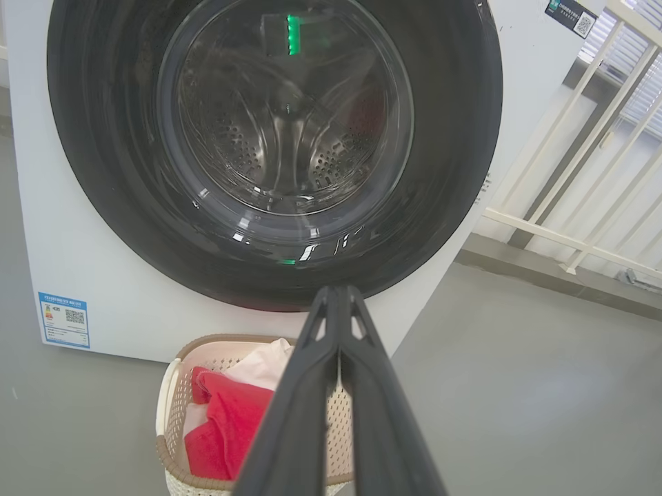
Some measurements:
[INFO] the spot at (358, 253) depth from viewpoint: 513 millimetres
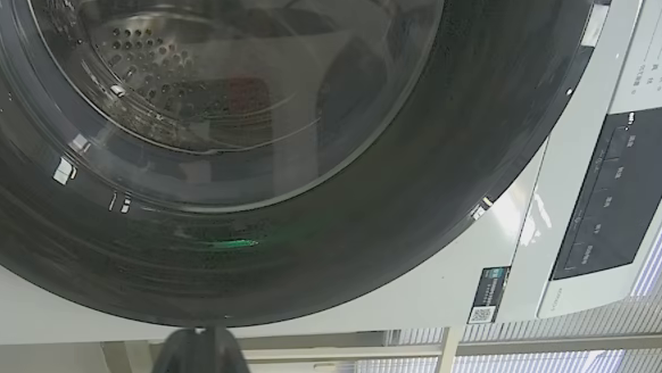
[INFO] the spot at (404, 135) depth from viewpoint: 446 millimetres
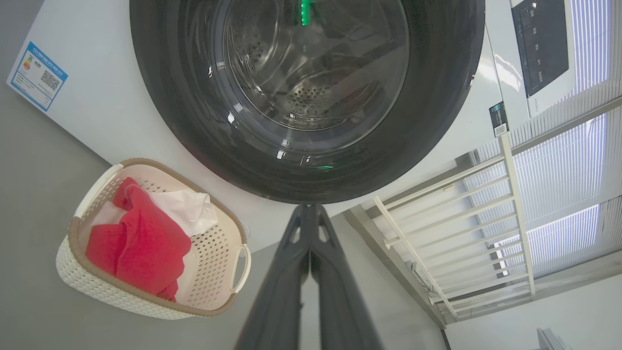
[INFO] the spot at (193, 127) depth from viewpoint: 438 millimetres
